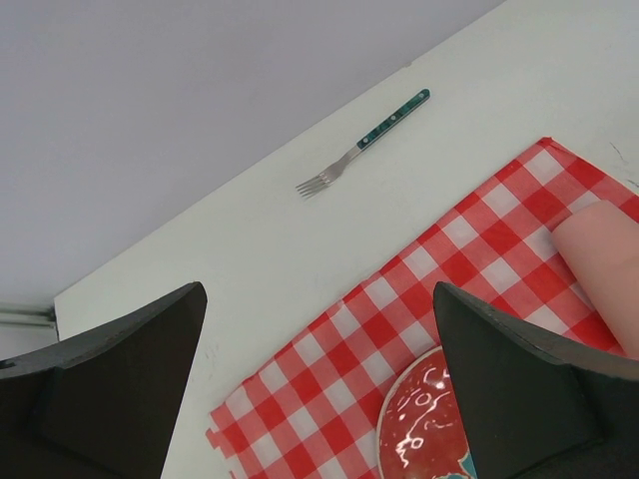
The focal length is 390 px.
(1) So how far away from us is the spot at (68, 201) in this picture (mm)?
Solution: About 503 mm.
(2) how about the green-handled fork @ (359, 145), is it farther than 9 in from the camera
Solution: Yep.
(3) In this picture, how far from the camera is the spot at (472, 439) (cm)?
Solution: About 11.3 cm.
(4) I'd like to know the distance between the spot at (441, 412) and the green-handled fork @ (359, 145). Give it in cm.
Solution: About 34.0 cm.
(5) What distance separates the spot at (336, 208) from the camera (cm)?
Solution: About 52.4 cm.
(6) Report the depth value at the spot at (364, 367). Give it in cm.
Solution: About 45.5 cm.
